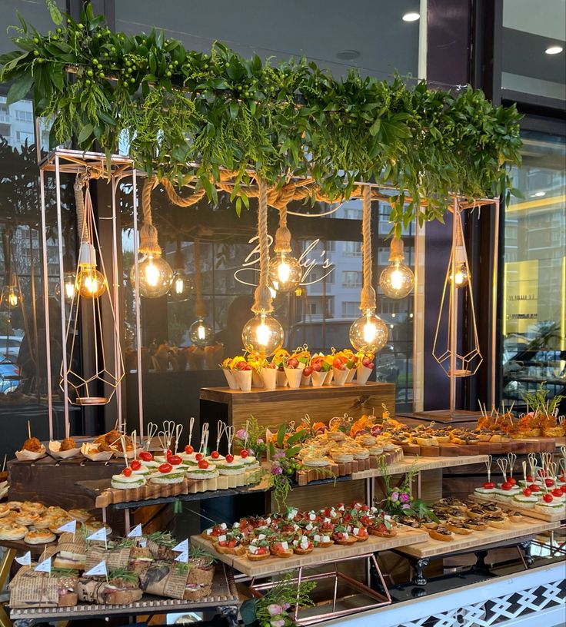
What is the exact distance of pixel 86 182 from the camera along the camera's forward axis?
389 centimetres

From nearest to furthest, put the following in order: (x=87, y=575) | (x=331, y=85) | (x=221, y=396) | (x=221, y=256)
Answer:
(x=87, y=575) → (x=331, y=85) → (x=221, y=396) → (x=221, y=256)

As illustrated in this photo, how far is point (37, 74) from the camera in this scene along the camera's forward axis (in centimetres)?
273

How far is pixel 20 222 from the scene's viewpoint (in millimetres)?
4406

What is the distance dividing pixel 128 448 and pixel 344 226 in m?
3.03

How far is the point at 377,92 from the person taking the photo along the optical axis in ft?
10.9

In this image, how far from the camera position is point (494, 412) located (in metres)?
5.47

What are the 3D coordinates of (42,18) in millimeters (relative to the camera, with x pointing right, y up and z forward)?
(-1654, 2035, 4477)

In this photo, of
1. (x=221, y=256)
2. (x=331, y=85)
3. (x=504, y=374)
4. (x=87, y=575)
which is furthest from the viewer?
(x=504, y=374)

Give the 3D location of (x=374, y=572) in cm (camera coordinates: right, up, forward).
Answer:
(54, -153, 384)

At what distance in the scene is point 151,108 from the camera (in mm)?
2963

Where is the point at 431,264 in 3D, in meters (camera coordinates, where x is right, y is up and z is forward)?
(1.36, 0.45, 5.98)

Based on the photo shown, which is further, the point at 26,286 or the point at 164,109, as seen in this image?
the point at 26,286

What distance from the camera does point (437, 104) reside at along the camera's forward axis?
3.53 metres

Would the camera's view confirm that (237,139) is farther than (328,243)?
No

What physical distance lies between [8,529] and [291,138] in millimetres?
2289

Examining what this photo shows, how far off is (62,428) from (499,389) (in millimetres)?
4088

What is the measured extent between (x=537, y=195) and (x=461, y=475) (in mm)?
3303

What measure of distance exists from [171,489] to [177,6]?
369 centimetres

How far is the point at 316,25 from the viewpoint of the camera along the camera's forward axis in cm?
555

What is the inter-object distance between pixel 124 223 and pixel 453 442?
281 centimetres

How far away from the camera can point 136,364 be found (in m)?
4.87

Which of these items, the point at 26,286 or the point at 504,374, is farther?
the point at 504,374
